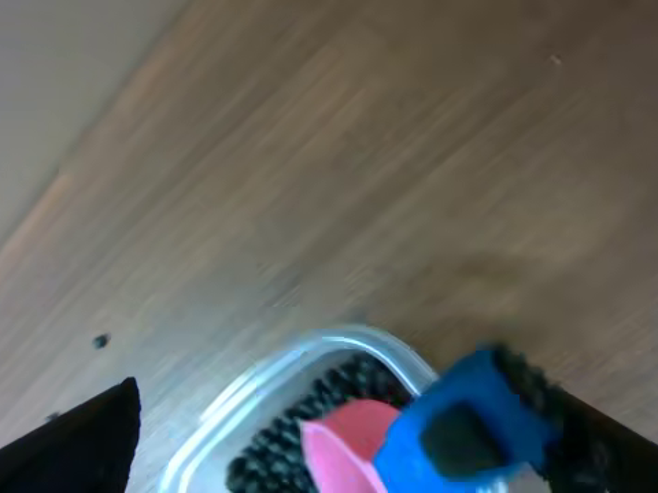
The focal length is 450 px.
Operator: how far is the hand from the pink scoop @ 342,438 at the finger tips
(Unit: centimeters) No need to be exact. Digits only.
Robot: 10
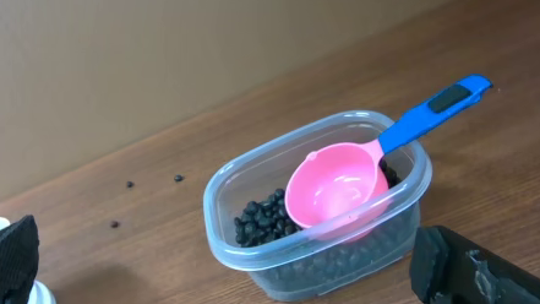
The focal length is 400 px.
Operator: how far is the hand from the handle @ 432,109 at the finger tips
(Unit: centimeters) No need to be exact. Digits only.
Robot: 21
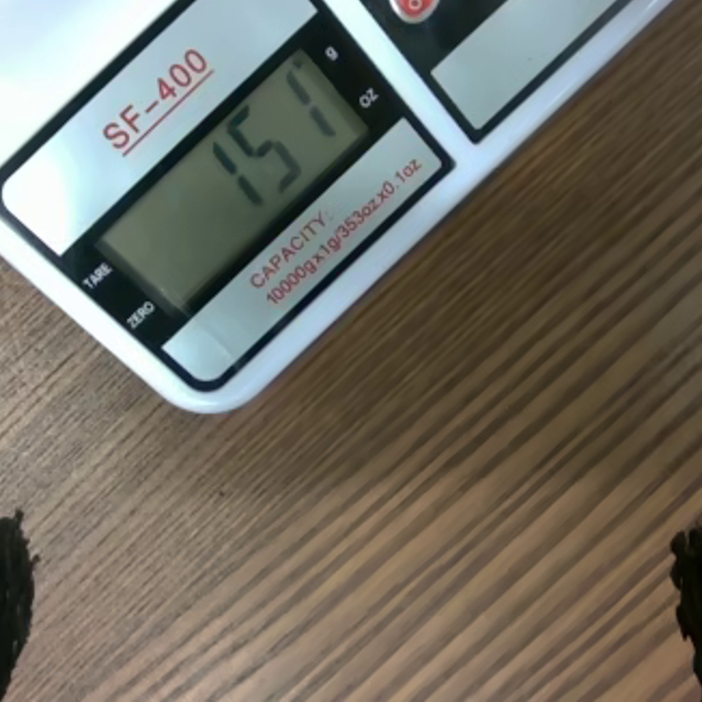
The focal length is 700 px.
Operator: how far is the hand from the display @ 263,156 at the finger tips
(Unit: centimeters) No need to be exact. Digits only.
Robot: 7
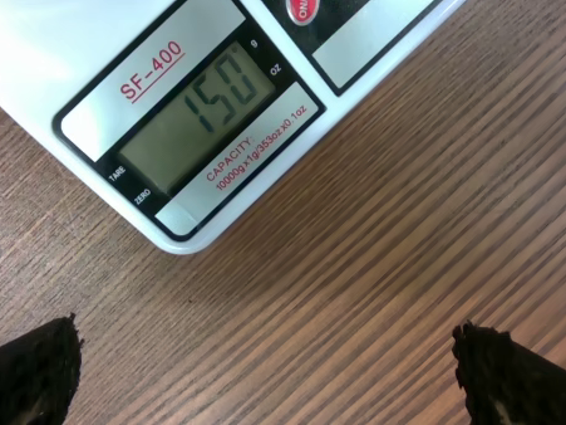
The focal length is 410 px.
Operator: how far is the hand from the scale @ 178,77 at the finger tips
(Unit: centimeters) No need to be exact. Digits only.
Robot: 8
